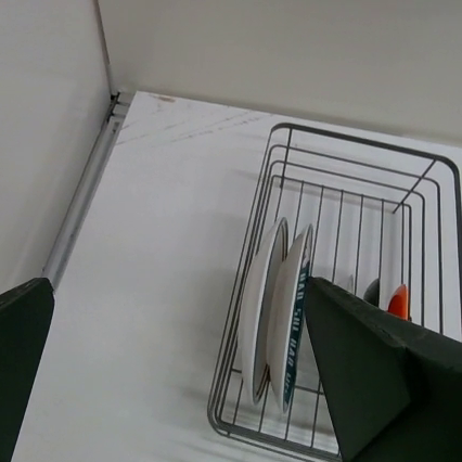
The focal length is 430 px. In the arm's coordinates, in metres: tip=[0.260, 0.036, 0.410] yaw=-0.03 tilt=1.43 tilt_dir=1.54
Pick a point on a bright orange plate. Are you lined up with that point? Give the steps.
Bright orange plate: at (399, 299)
Going straight down, the gripper lands at: (178, 428)
Error right in the image ≈ 0.233 m
Error up in the image ≈ 0.111 m
Image right, in the arm's axes = (cos(yaw), sin(yaw)) = (cos(-0.03), sin(-0.03)) = (1.000, -0.030)
Image up, in the arm's axes = (-sin(yaw), cos(yaw)) = (0.030, 1.000)
Move = error right × image right + error up × image up = 0.233 × (1.000, -0.030) + 0.111 × (0.030, 1.000) = (0.236, 0.104) m
New position = tip + move = (0.260, 0.036) + (0.236, 0.104) = (0.496, 0.140) m
Distance to move = √(0.236² + 0.104²) = 0.258 m
Lined up (within 0.02 m)? 0.258 ≥ 0.02, so no
